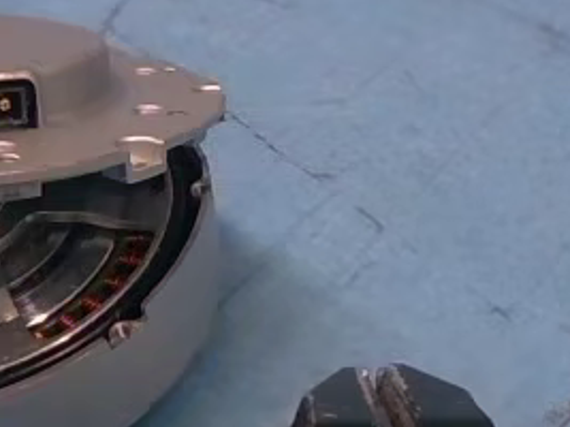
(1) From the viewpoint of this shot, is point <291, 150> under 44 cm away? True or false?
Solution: true
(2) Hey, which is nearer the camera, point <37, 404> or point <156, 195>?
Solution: point <37, 404>
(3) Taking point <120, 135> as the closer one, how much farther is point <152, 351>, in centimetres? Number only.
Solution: 2.2
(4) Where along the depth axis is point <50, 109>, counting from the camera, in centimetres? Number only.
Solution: 12.4
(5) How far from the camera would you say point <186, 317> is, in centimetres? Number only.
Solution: 15.3
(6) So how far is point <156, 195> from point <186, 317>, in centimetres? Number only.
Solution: 2.3
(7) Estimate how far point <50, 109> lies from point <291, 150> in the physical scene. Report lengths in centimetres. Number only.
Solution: 10.2
